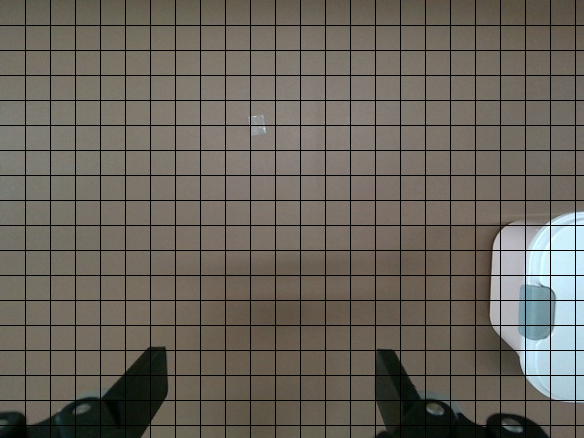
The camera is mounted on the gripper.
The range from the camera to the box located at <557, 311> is 42 cm.
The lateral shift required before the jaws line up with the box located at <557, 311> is 32 cm to the right.
